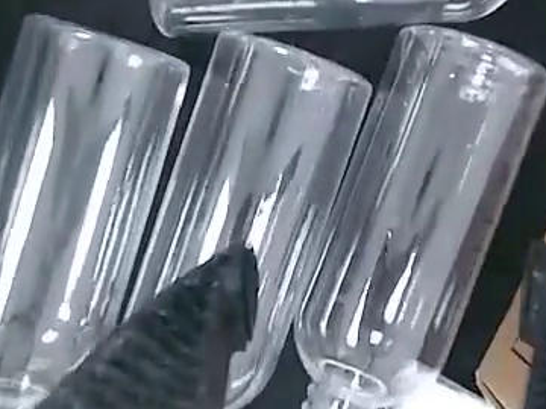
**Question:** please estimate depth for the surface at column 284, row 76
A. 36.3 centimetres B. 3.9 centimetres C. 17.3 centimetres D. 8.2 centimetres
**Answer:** C. 17.3 centimetres

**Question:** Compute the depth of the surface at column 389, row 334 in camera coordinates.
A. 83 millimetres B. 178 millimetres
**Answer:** B. 178 millimetres

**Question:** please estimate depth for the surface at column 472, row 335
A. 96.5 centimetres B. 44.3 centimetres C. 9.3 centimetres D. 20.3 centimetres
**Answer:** D. 20.3 centimetres

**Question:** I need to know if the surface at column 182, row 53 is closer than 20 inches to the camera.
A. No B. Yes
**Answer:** B. Yes

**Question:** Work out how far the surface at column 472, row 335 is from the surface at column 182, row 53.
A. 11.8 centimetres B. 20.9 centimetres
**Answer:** A. 11.8 centimetres

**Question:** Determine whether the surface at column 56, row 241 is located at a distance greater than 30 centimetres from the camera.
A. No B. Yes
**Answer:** A. No

